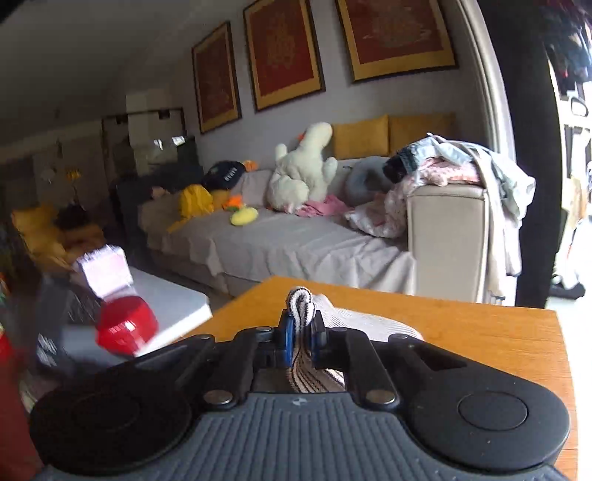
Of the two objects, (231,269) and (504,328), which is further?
(231,269)

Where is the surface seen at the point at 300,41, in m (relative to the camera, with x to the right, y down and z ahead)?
(0.015, -1.537, 1.607)

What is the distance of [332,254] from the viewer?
988mm

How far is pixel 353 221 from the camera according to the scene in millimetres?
1078

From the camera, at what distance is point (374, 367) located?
67 mm

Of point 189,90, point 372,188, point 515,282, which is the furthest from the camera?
point 189,90

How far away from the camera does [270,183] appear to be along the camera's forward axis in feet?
5.952

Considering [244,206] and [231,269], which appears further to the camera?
[244,206]

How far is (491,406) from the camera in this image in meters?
0.043

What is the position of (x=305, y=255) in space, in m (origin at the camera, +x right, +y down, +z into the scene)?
(0.024, 0.018, 1.067)

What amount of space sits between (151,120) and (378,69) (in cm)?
246.4

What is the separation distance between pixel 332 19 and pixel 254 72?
0.836 metres

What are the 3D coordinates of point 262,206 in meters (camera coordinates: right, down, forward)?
(-0.263, -0.322, 1.967)

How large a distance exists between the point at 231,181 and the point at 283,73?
0.962m

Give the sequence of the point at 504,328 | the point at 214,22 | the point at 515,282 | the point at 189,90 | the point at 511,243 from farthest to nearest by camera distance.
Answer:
the point at 189,90, the point at 214,22, the point at 515,282, the point at 511,243, the point at 504,328

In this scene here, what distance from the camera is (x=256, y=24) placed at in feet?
5.783

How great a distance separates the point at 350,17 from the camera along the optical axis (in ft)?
4.307

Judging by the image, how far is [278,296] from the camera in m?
0.521

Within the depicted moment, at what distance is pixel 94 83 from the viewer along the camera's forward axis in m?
2.397

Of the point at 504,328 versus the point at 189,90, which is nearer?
the point at 504,328

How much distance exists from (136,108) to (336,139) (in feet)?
7.998

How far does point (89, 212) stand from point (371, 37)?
350.3 centimetres

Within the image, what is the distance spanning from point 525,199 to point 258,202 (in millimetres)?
1707
